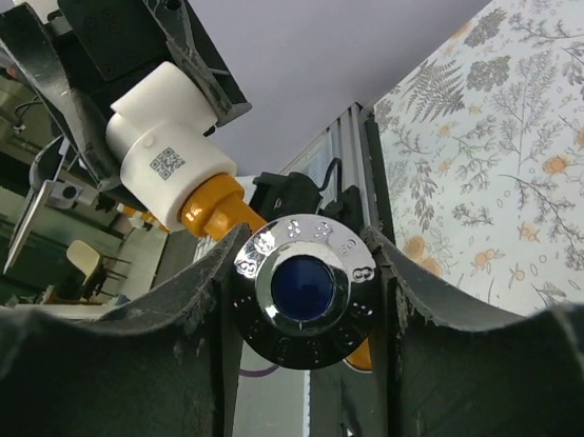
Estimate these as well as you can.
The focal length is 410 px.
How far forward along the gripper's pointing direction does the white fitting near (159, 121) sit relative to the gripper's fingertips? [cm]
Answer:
3.9 cm
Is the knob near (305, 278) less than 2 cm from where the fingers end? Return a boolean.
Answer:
False
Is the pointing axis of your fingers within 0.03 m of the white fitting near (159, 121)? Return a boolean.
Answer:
False
